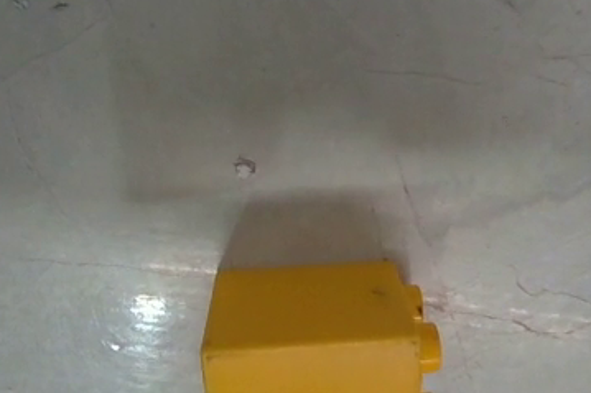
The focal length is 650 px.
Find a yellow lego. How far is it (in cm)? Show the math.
Position in the image: (316, 354)
Edges: (204, 384), (440, 362)
Apparent span = sqrt((440 - 204)^2 + (384 - 362)^2) = 237 px
True span ≈ 4.2 cm
Depth = focal length * true span / apparent span = 650 * 4.2 / 237 = 11.5 cm
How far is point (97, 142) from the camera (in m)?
0.127
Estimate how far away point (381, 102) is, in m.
0.131
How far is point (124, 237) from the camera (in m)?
0.134
